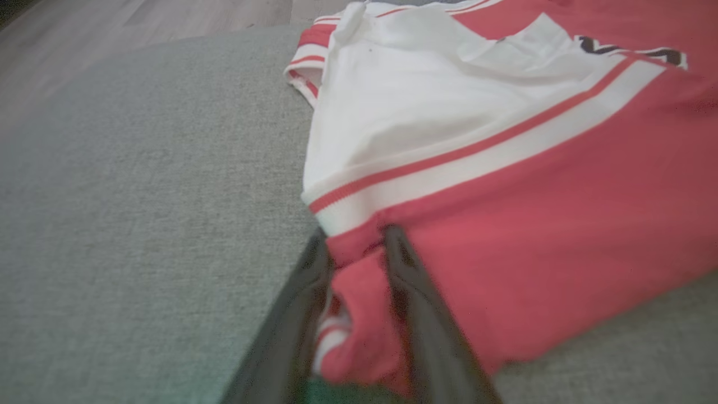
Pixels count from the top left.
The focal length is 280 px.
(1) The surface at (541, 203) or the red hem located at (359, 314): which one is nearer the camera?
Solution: The red hem located at (359, 314)
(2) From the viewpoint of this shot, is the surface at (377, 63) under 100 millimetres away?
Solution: No
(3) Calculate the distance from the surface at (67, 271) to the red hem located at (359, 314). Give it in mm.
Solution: 115 millimetres
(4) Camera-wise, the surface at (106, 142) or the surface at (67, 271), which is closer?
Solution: The surface at (67, 271)
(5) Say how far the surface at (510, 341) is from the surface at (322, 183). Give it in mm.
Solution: 77 millimetres
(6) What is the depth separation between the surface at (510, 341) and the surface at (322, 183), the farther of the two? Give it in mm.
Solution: 20 millimetres
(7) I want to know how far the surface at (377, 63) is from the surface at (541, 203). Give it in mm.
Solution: 102 millimetres
